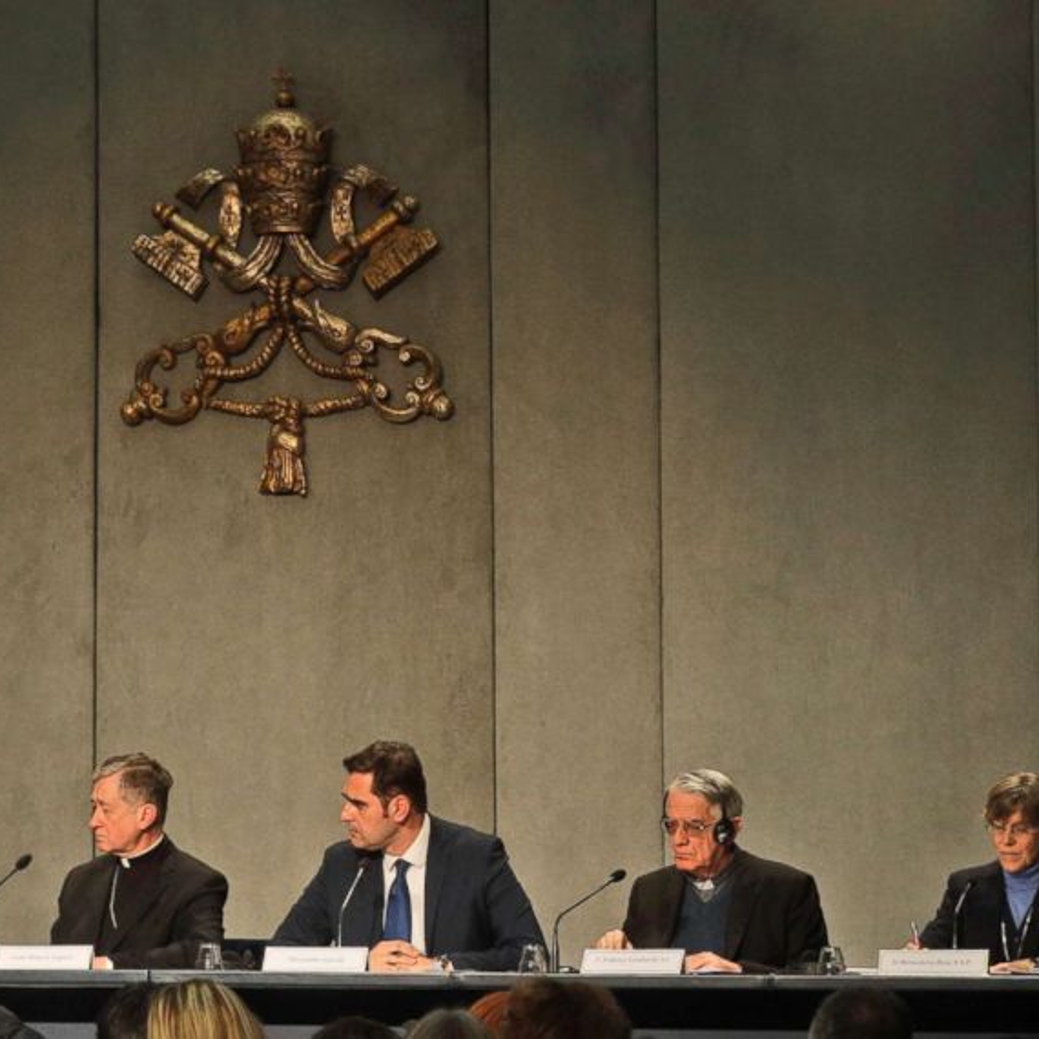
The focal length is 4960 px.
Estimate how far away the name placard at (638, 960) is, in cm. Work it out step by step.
Endpoints: (580, 961), (684, 961)
Physical span ≈ 21.4 cm
Span in pixels = 684 − 580 = 104 px
Depth = focal length × physical span / span in pixels = 4960 × 21.4 / 104 = 1020.6 cm
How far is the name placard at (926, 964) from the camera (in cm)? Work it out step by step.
Endpoints: (876, 962), (988, 964)
Physical span ≈ 22.7 cm
Span in pixels = √((988 − 876)² + (964 − 962)²) = 112 px
Depth = focal length × physical span / span in pixels = 4960 × 22.7 / 112 = 1005.3 cm
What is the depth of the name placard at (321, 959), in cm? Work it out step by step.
Endpoints: (262, 959), (367, 960)
Physical span ≈ 22.1 cm
Span in pixels = √((367 − 262)² + (960 − 959)²) = 105 px
Depth = focal length × physical span / span in pixels = 4960 × 22.1 / 105 = 1044.0 cm
